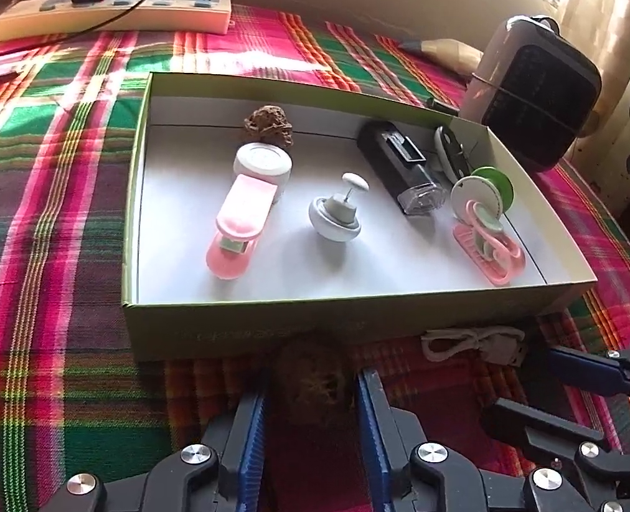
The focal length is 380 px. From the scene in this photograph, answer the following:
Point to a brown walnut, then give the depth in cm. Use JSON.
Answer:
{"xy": [311, 386], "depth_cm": 11.0}

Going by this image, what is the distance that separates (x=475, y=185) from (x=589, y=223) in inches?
8.78

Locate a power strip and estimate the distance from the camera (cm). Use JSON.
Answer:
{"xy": [172, 19], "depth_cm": 30.1}

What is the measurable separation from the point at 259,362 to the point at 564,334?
18.6 centimetres

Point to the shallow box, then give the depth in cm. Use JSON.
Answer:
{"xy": [249, 333], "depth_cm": 11.7}

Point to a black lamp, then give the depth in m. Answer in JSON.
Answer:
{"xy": [398, 165], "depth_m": 0.213}

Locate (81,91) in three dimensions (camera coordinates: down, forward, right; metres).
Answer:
(-0.115, 0.209, -0.157)

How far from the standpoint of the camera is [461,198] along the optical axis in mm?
220

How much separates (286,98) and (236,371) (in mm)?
156

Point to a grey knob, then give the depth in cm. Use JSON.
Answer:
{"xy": [340, 215], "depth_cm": 16.9}

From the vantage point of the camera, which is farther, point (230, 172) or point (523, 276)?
point (523, 276)

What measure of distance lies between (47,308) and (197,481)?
95mm

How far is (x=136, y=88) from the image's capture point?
0.735 ft

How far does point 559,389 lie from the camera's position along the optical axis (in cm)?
16.9

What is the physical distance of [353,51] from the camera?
0.402m

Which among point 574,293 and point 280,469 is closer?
point 280,469

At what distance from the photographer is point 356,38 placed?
448 mm

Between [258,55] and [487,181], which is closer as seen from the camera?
[487,181]

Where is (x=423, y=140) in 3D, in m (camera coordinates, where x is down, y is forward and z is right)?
(-0.083, 0.258, 0.077)

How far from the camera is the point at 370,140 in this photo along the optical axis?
9.06 inches

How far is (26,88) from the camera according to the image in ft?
0.651

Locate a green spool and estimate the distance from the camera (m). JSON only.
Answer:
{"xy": [485, 193], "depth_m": 0.207}

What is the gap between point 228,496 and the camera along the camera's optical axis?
0.066 metres
